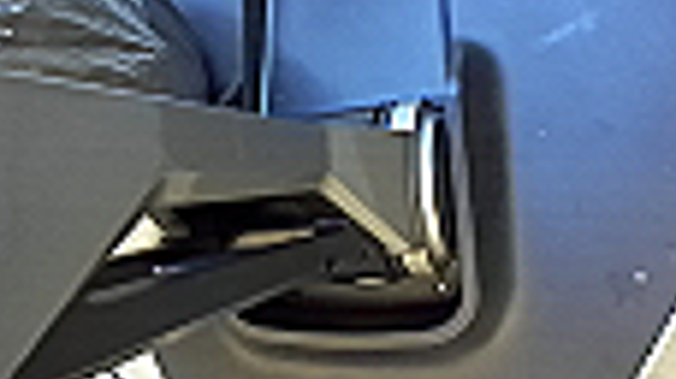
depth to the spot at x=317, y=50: 43.7 cm
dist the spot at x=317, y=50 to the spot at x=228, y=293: 27.9 cm
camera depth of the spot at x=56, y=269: 13.7 cm
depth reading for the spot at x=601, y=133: 35.8 cm
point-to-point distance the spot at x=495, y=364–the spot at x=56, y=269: 31.5 cm
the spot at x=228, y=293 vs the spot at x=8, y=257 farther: the spot at x=228, y=293
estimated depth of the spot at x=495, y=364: 37.4 cm
